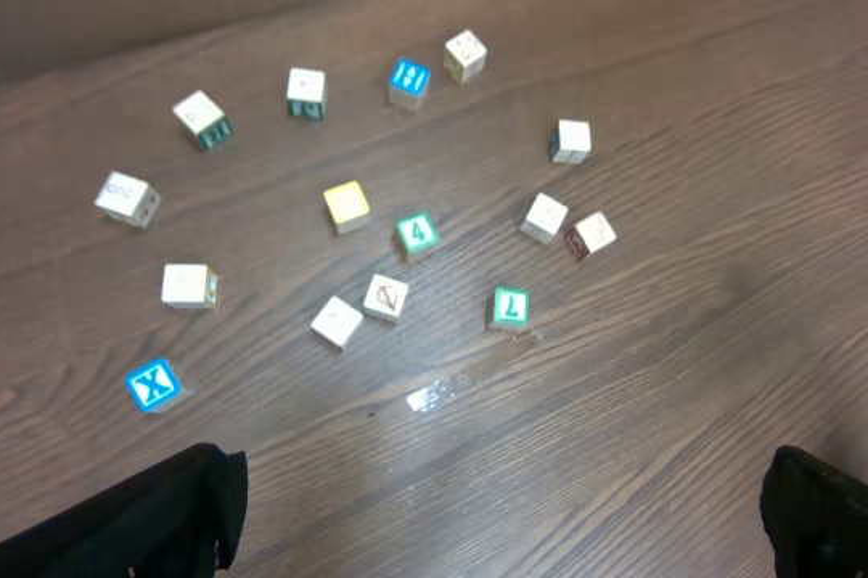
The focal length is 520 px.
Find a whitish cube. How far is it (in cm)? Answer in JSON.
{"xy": [569, 137], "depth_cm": 50.2}
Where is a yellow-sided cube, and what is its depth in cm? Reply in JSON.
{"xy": [344, 198], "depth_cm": 44.2}
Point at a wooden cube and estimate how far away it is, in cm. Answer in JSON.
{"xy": [126, 199], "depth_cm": 40.8}
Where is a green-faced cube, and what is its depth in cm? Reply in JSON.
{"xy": [204, 121], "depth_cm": 43.6}
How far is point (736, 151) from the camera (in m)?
0.575
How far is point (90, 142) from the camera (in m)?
0.444
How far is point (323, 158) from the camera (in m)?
0.480
